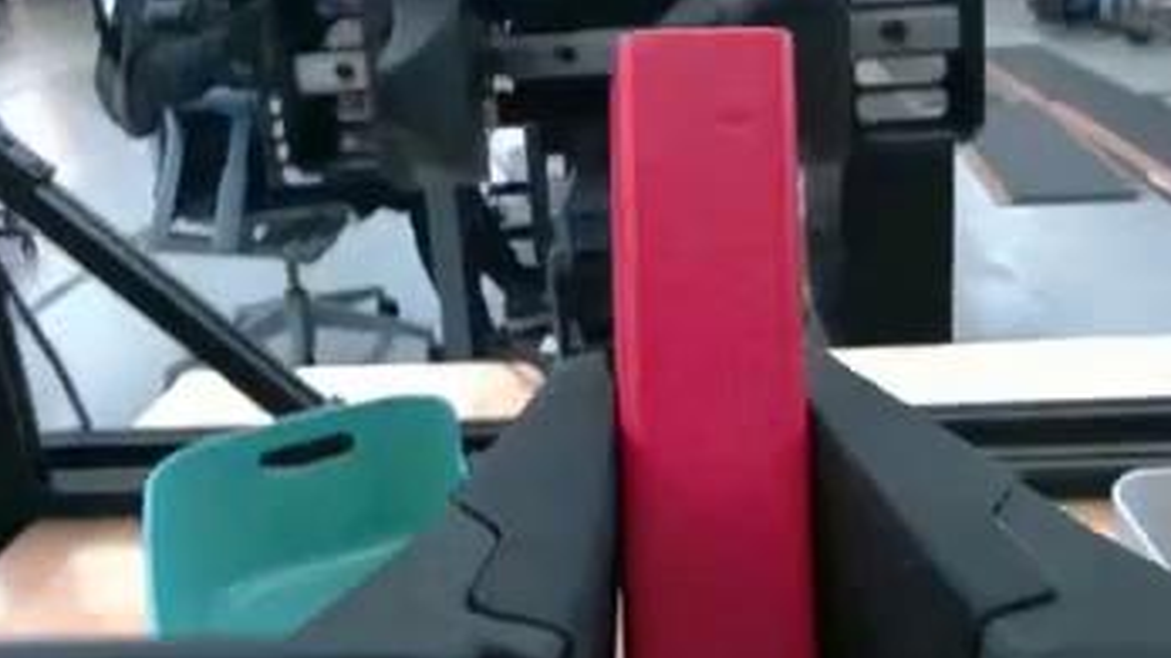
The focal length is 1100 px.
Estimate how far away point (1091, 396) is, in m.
0.620
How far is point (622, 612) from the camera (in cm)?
8.4
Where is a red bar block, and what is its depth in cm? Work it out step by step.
Location: (710, 221)
Opposite edges: (617, 434), (803, 427)
Size in pixels = sqrt((803 - 617)**2 + (434 - 427)**2) = 186 px
Physical size ~ 1.5 cm
Distance from the camera = focal length * physical size / size in pixels = 1100 * 1.5 / 186 = 8.9 cm
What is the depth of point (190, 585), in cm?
48.0
